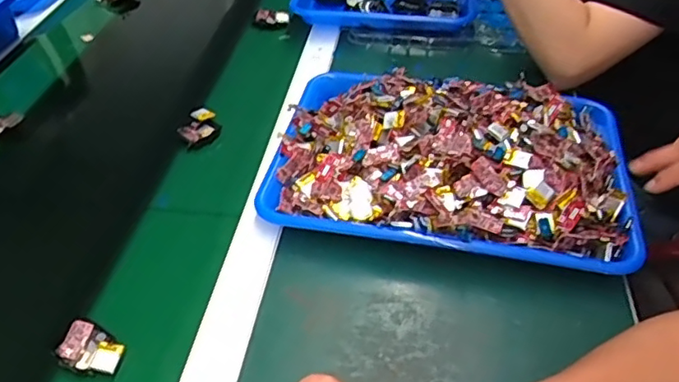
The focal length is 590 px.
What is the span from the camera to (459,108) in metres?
0.583

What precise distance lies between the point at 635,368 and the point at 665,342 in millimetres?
30

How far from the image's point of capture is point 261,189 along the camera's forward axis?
1.769ft

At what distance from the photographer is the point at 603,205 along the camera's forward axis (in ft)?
1.720

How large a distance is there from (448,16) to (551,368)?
500mm

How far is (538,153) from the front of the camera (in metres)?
0.511

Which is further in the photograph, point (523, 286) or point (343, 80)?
point (343, 80)

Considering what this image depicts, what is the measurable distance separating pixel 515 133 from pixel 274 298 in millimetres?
266

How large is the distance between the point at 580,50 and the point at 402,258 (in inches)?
15.08

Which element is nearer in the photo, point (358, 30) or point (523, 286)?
point (523, 286)

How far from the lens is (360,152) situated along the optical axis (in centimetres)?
53.7

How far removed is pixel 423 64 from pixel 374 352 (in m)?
0.458

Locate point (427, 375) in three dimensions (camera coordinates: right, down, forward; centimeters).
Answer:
(6.4, 13.4, 43.3)

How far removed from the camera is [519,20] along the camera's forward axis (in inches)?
27.56

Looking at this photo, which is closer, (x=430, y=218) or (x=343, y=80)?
(x=430, y=218)

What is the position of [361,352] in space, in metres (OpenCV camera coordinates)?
(0.016, 0.122, 0.448)

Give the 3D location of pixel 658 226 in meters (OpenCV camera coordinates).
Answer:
(0.461, 0.052, 0.858)

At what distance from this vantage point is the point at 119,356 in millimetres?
441

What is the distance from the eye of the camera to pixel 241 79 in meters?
0.867

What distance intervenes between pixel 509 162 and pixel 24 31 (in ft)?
2.316

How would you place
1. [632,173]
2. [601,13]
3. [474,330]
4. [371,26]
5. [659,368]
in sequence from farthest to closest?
[371,26] → [601,13] → [632,173] → [474,330] → [659,368]

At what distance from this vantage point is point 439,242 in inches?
19.49

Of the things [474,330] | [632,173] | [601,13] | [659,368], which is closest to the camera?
[659,368]
